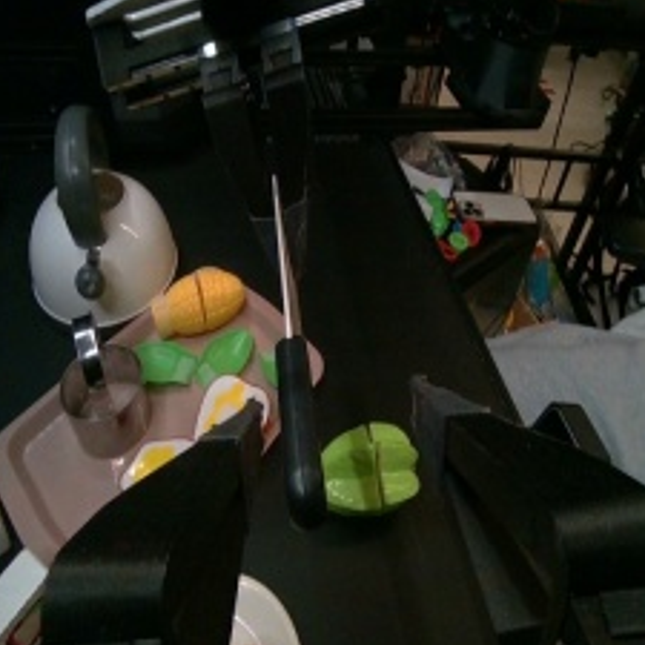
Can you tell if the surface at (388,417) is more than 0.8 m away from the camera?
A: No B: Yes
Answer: A: No
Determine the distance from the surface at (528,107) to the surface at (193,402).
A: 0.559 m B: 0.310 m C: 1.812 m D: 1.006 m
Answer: A: 0.559 m
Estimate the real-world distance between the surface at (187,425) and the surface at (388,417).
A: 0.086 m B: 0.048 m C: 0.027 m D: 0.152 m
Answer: D: 0.152 m
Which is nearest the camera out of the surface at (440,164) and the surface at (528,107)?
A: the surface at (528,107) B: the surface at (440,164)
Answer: A: the surface at (528,107)
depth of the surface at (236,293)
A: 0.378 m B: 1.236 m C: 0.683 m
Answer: A: 0.378 m
